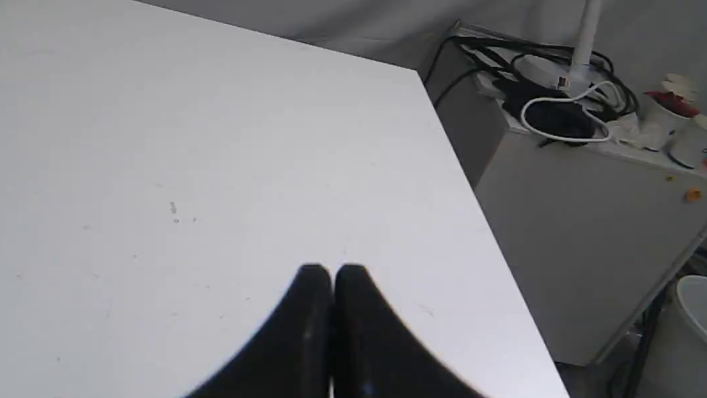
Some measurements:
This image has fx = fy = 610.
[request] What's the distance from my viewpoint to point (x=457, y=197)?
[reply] 536mm
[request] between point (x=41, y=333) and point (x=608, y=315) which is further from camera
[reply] point (x=608, y=315)
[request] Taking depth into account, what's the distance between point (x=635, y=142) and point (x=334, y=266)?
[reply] 959mm
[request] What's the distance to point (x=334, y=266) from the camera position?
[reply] 416mm
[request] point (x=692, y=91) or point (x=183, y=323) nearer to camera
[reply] point (x=183, y=323)
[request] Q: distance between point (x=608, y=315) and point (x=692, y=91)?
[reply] 518mm
